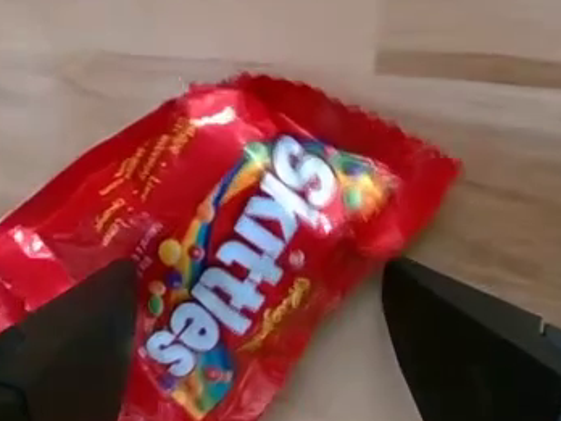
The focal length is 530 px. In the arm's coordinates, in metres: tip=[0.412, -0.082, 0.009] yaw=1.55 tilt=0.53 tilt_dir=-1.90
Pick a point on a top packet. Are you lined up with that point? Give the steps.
Top packet: pixel (231, 263)
Going straight down, the gripper lands at: (269, 279)
Error right in the picture ≈ -0.004 m
Error up in the picture ≈ 0.005 m
Picture right, in the arm's axes = (cos(yaw), sin(yaw)) = (cos(1.55), sin(1.55)) = (0.021, 1.000)
Picture up, in the arm's axes = (-sin(yaw), cos(yaw)) = (-1.000, 0.021)
Move = error right × picture right + error up × picture up = -0.004 × (0.021, 1.000) + 0.005 × (-1.000, 0.021) = (-0.005, -0.004) m
New position = tip + move = (0.412, -0.082) + (-0.005, -0.004) = (0.407, -0.086) m
Distance to move = √((-0.005)² + (-0.004)²) = 0.006 m
Lined up (within 0.02 m)? 0.006 < 0.02, so yes
